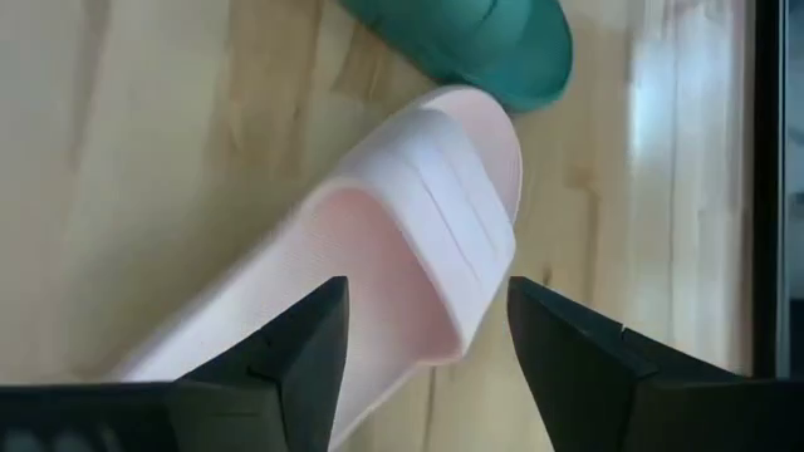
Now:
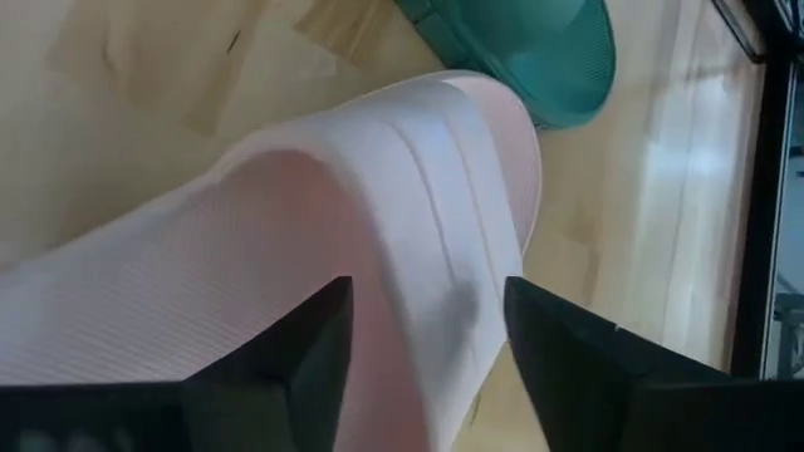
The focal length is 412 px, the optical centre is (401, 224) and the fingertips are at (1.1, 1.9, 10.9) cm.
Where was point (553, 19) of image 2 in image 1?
[505, 38]
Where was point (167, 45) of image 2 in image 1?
[261, 126]
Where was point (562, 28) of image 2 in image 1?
[514, 42]
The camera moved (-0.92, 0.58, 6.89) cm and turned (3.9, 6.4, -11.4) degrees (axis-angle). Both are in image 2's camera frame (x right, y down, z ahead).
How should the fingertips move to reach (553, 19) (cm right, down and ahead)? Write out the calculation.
Match in image 1: (505, 38)
Lens distortion: small
Corrected for the turn = (505, 38) rotated by (-3.9, -6.4, 11.4) degrees = (485, 93)
Shift in y = 93 - 19 = 74 px
Pixels from centre = 93 - 224 = -131 px
Depth = (focal length · move down - pixels from centre · move ahead) / shift = (412 · 0.58 - (-131) · 6.89) / 74 = (238.96 - (-902.59)) / 74 = 1141.55 / 74 = 15.4 cm
Right of the camera = (x - centre x) · depth / focal length = (553 - 401) · 15.4 / 412 = 5.7 cm
Down from the camera = (y - centre y) · depth / focal length = (19 - 224) · 15.4 / 412 = -7.7 cm
From the fingertips = (right, down, depth) - fingertips = (5.7, -7.7, 15.4) - (1.1, 1.9, 10.9) = (4.6, -9.6, 4.5) cm
Between the fingers? no
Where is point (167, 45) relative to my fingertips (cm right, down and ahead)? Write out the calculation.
Match in image 1: (261, 126)
Lens distortion: small
Corrected for the turn = (261, 126) rotated by (-3.9, -6.4, 11.4) degrees = (231, 121)
Shift in y = 121 - 45 = 76 px
Pixels from centre = 121 - 224 = -103 px
Depth = (focal length · move down - pixels from centre · move ahead) / shift = (412 · 0.58 - (-103) · 6.89) / 76 = (238.96 - (-709.67)) / 76 = 948.63 / 76 = 12.5 cm
Right of the camera = (x - centre x) · depth / focal length = (167 - 401) · 12.5 / 412 = -7.1 cm
Down from the camera = (y - centre y) · depth / focal length = (45 - 224) · 12.5 / 412 = -5.4 cm
From the fingertips = (right, down, depth) - fingertips = (-7.1, -5.4, 12.5) - (1.1, 1.9, 10.9) = (-8.2, -7.3, 1.6) cm
Between the fingers? no
